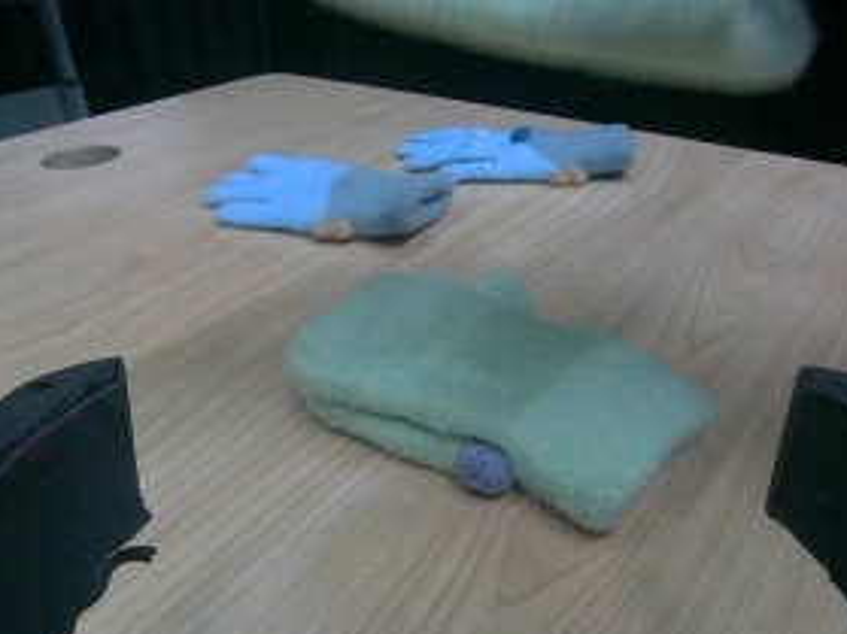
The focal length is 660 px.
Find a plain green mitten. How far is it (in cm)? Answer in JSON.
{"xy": [432, 368], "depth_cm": 18.9}
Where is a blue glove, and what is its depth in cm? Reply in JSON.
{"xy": [335, 201], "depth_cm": 32.0}
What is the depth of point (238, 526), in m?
0.169
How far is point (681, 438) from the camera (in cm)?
17.3
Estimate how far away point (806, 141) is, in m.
0.432
